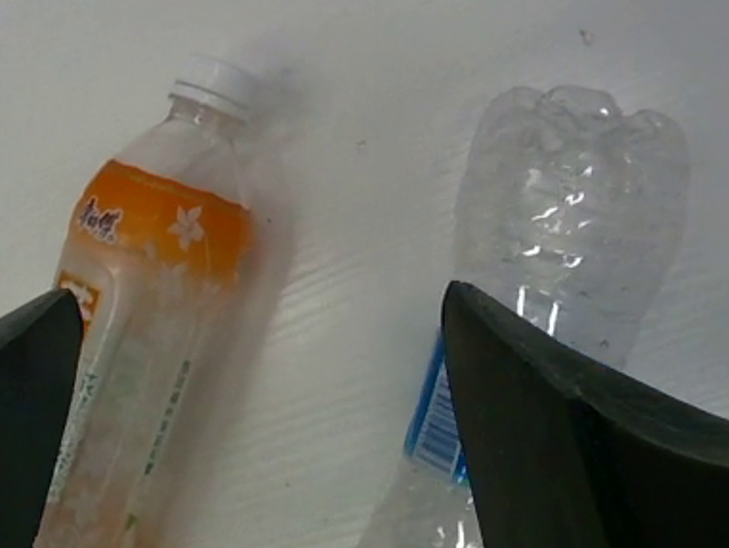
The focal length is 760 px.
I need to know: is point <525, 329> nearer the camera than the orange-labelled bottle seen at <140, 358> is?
yes

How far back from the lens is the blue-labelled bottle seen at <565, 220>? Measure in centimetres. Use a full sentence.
The camera sees the blue-labelled bottle seen at <565, 220> at a depth of 28 centimetres.

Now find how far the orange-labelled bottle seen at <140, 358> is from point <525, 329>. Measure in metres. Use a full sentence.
The direct distance between point <525, 329> and the orange-labelled bottle seen at <140, 358> works out to 0.16 metres.

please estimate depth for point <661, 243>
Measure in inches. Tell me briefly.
The camera is separated from point <661, 243> by 11 inches.

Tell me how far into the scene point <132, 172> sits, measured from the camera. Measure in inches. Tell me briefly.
Point <132, 172> sits 10 inches from the camera.

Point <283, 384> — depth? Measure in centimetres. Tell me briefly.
Point <283, 384> sits 29 centimetres from the camera.

